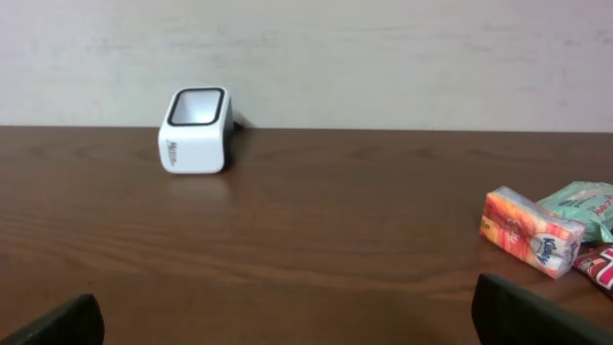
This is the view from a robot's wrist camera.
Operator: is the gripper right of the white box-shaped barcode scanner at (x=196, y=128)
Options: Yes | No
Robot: Yes
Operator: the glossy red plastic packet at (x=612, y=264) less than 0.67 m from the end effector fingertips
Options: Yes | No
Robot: Yes
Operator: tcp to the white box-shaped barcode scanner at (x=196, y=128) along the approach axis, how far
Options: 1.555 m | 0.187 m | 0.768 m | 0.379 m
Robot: 0.379 m
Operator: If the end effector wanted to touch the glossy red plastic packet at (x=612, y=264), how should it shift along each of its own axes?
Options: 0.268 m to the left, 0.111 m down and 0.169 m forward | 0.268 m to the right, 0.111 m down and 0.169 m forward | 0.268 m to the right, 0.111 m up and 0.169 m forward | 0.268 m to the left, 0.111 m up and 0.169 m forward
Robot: 0.268 m to the right, 0.111 m down and 0.169 m forward
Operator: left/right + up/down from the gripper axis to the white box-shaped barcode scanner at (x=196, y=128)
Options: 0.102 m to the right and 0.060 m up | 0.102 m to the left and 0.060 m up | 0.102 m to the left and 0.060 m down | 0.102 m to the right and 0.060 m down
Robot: 0.102 m to the left and 0.060 m down
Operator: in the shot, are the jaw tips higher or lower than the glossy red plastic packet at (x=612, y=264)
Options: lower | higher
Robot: lower
